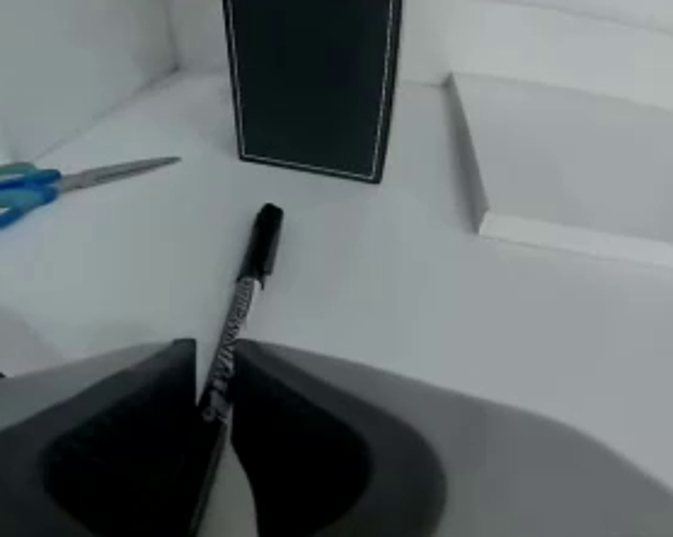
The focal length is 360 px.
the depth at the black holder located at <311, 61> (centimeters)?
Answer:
Roughly 15.9cm.
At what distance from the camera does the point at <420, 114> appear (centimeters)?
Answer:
Roughly 27.2cm from the viewpoint.
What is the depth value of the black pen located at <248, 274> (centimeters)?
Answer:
It's 14.9cm away.
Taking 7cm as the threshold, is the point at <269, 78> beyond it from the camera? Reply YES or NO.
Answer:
YES.
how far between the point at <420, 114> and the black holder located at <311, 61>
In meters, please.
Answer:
Looks like 0.137m.
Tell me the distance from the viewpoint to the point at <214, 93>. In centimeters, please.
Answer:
Somewhere near 28.9cm.
